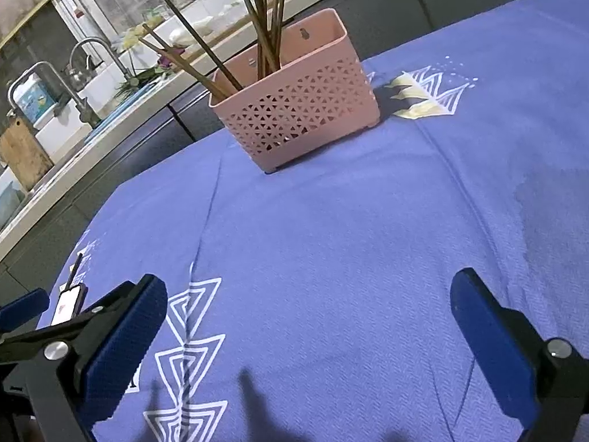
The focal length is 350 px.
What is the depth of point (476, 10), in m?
0.734
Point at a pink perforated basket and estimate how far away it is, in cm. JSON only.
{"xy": [318, 99], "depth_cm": 35.6}
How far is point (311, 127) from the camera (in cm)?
37.6
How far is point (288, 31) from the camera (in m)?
0.395
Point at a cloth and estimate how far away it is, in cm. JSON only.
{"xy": [308, 389], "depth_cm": 20.1}
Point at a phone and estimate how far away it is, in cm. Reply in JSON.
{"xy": [69, 303], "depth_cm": 41.1}
